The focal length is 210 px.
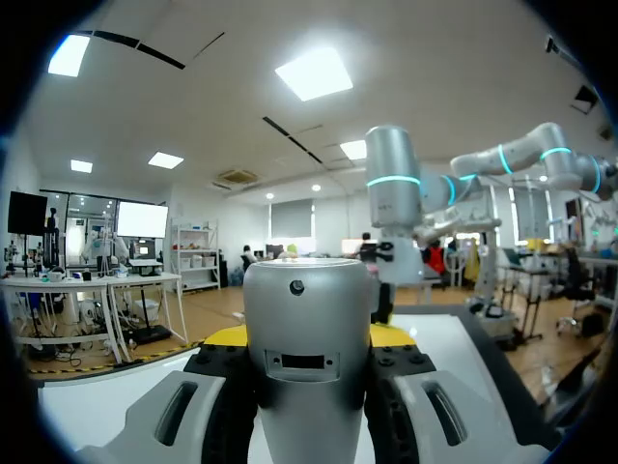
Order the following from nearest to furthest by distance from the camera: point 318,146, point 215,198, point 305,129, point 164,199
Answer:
point 305,129, point 318,146, point 164,199, point 215,198

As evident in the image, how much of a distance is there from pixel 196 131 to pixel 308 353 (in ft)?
10.316

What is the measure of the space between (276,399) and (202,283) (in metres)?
5.089

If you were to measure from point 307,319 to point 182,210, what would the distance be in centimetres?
530.0

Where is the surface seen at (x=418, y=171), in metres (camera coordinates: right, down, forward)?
(0.192, -0.123, 0.325)

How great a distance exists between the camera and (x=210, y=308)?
2.943 m

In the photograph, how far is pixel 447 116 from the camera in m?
1.912

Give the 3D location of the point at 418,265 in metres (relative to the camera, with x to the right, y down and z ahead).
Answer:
(0.174, 0.044, 0.307)

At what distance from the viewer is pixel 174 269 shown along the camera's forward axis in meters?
3.768

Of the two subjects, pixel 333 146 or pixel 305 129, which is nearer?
pixel 305 129

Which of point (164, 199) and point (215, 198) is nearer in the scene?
point (164, 199)

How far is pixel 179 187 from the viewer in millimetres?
4142

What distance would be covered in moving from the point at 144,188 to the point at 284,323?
19.459ft

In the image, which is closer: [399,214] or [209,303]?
[399,214]

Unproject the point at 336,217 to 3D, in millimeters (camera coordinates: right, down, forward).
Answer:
(590, -563, 5229)

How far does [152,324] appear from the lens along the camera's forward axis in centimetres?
189.2

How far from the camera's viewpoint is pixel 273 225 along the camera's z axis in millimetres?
5738

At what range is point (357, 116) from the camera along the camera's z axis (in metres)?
2.257

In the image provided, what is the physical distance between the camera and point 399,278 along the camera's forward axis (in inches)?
12.02

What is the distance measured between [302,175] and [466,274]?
4113 millimetres

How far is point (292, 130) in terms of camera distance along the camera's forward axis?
261.3cm

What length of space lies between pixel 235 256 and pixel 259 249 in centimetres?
85.2

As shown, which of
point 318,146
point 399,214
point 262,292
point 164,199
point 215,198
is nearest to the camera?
point 262,292
